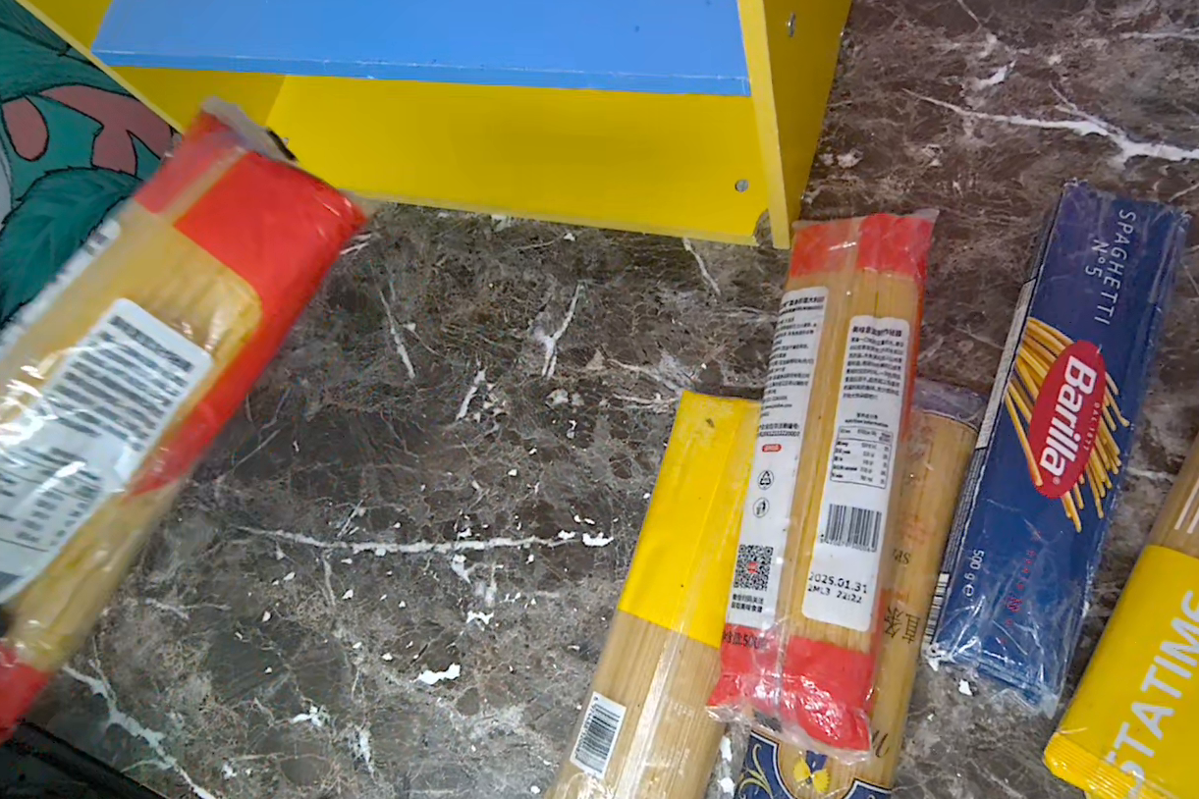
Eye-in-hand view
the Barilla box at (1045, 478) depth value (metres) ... 0.339
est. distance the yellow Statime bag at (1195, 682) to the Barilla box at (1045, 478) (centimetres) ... 11.0
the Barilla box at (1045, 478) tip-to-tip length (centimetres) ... 26.4
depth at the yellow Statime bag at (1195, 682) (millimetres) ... 315
